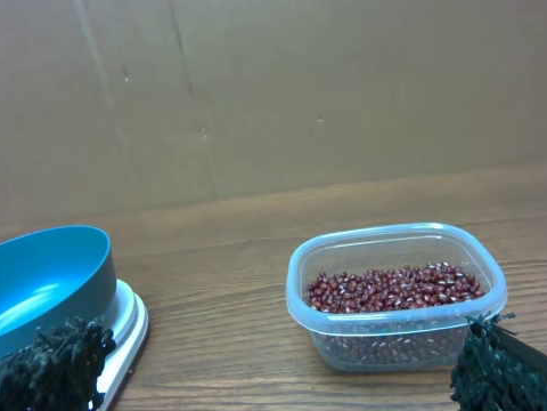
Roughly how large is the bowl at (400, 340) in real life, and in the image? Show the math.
Actual size ≈ 15.0 cm
Opposite edges: (288, 306), (504, 288)
Size in pixels = √((504 − 288)² + (306 − 288)²) = 217 px
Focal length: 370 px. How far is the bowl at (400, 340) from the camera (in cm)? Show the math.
Depth = focal length × actual size / size in pixels = 370 × 15.0 / 217 = 25.6 cm
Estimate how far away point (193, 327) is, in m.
0.37
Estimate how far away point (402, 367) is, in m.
0.28
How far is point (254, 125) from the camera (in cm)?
59.7
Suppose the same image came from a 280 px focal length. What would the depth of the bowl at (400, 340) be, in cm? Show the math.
Depth = focal length × actual size / size in pixels = 280 × 15.0 / 217 = 19.4 cm
